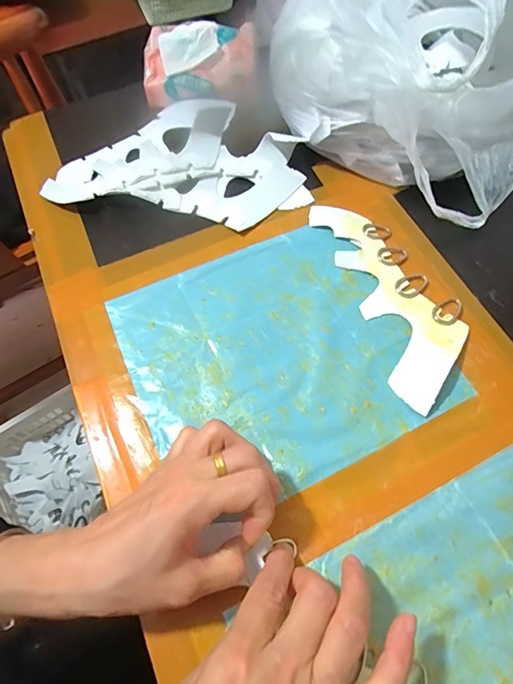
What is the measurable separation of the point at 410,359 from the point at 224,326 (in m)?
0.158

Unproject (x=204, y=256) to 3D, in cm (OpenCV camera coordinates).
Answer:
(-5.1, -8.4, 39.9)

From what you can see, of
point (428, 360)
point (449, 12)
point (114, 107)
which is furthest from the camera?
point (114, 107)

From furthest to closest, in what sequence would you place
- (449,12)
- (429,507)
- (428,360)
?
(449,12), (428,360), (429,507)

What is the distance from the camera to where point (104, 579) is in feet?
0.730

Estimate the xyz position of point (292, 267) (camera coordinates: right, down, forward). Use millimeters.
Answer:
(34, -70, 384)

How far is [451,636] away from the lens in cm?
25.3

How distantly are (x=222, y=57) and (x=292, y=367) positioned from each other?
37.4 centimetres

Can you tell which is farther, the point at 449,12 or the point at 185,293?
the point at 449,12

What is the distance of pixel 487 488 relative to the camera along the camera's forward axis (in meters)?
0.292

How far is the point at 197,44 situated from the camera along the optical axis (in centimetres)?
46.7

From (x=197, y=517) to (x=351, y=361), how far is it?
6.99 inches

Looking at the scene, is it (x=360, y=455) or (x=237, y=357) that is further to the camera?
(x=237, y=357)

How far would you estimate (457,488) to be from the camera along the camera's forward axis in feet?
0.961

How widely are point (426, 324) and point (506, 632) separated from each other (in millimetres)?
216

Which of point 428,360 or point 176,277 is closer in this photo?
point 428,360

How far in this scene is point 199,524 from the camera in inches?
9.14

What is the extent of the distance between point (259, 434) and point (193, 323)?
116mm

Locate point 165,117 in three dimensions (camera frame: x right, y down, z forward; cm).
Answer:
(-10.8, -26.6, 48.3)

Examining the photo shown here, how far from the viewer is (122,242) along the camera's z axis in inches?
16.05

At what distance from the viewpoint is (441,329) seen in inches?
13.50

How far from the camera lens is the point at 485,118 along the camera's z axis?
37.1cm
